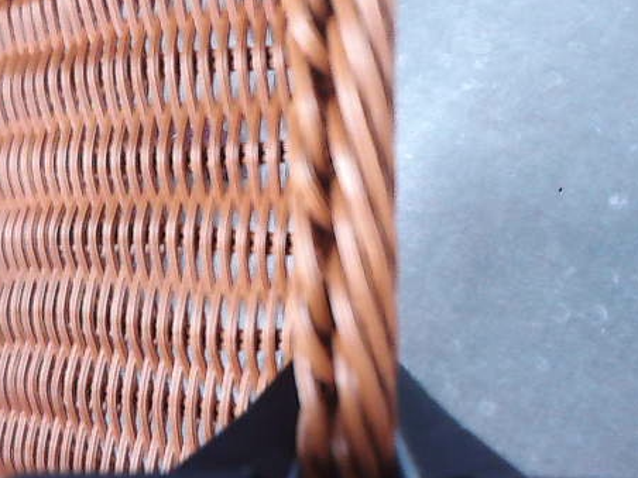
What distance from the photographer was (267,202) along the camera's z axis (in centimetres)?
17.8

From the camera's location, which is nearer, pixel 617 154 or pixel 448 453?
pixel 448 453

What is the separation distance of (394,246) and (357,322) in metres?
0.011

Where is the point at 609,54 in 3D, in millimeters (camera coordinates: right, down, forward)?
(240, -153, 515)

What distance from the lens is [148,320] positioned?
195 mm

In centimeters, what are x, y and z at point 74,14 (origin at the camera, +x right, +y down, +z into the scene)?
(-8.0, -7.4, 21.3)

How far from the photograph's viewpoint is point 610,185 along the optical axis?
460 mm

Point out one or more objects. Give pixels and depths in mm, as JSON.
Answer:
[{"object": "brown wicker basket", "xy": [130, 234], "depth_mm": 199}]

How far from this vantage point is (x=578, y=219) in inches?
17.80

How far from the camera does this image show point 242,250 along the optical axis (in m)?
0.180

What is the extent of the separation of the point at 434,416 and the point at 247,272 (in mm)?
94

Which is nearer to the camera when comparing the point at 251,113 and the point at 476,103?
the point at 251,113

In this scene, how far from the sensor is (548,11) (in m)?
0.548

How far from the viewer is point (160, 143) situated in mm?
195

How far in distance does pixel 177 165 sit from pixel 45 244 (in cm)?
5.8

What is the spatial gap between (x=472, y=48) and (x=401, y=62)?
6.2 centimetres

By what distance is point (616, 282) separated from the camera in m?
0.425

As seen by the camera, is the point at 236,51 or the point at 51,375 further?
the point at 51,375
